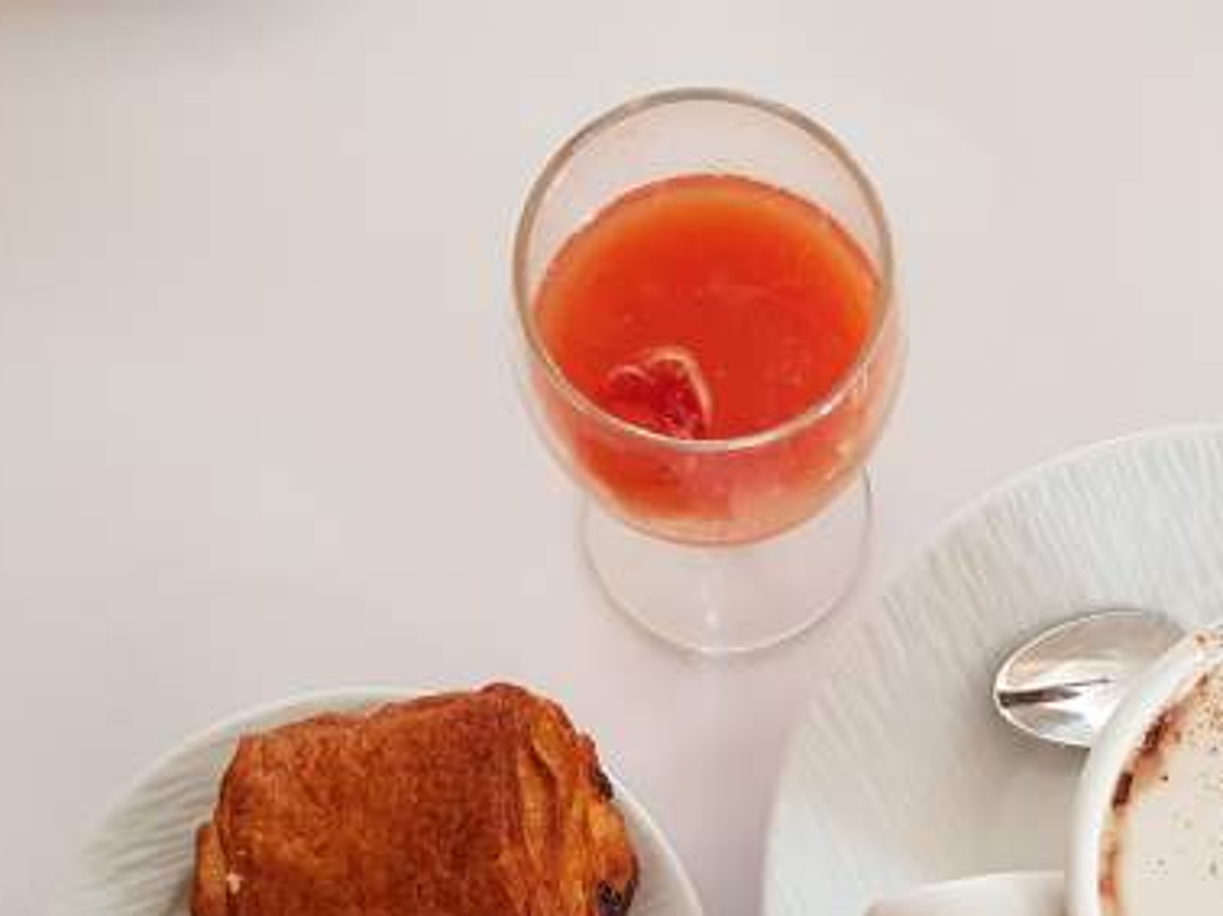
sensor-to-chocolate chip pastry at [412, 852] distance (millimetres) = 522
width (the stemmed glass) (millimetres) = 68
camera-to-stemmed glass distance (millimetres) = 517
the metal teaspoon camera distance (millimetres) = 544
